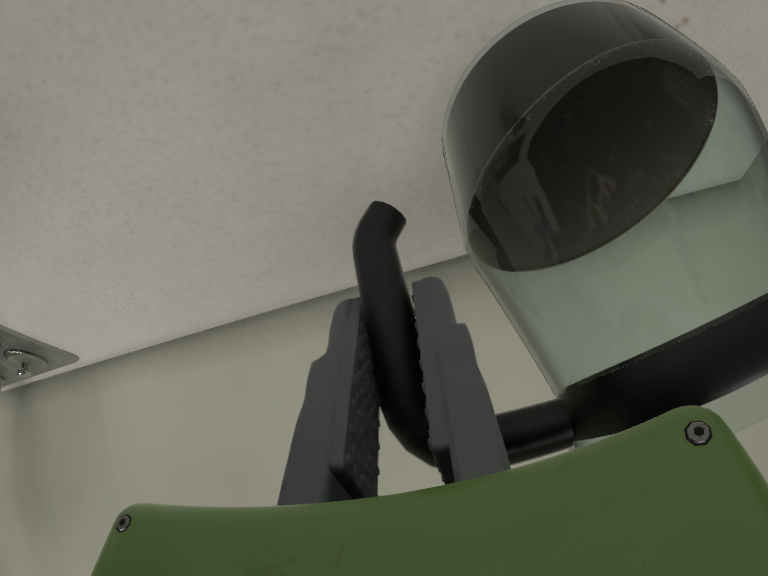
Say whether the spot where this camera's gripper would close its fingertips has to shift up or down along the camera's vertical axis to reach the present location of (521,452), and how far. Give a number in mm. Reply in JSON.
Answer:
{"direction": "down", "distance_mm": 43}

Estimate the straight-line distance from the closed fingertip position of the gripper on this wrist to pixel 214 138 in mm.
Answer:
111

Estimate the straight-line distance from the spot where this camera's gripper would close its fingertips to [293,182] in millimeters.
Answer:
91

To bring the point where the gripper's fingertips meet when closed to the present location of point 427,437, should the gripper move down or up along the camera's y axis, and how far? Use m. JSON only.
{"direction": "down", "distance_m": 0.039}

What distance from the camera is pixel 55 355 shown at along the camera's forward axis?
32.3 cm

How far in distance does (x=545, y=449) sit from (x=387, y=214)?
94 mm

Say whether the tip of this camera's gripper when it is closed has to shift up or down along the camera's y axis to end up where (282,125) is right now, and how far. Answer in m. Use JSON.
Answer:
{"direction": "up", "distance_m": 0.077}

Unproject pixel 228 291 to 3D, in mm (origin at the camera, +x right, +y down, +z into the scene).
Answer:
(-125, 3, 281)

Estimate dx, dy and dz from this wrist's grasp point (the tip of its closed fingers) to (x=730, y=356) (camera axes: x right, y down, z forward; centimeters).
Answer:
(6.6, 1.2, -9.5)

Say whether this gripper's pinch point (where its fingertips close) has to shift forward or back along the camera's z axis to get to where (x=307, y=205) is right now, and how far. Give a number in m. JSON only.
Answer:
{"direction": "forward", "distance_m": 0.064}

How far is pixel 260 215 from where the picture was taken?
0.685ft

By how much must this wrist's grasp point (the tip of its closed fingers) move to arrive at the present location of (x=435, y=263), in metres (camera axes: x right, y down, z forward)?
(0.038, -0.023, 0.158)

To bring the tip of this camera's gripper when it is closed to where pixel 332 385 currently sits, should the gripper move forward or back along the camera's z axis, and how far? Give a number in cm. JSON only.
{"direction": "back", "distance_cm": 5.7}

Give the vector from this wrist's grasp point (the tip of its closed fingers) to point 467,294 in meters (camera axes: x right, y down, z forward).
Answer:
(0.062, 0.003, 0.141)

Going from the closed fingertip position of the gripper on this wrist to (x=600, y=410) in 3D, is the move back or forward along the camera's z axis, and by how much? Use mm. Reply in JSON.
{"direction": "back", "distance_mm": 70}

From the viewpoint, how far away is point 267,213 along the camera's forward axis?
0.21m

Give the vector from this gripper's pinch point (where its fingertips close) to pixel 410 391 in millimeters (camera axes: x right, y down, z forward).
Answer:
(3, 28, -42)

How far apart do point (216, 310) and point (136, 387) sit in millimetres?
159

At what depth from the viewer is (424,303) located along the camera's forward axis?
0.11 metres

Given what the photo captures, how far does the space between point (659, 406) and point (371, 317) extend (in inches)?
3.37
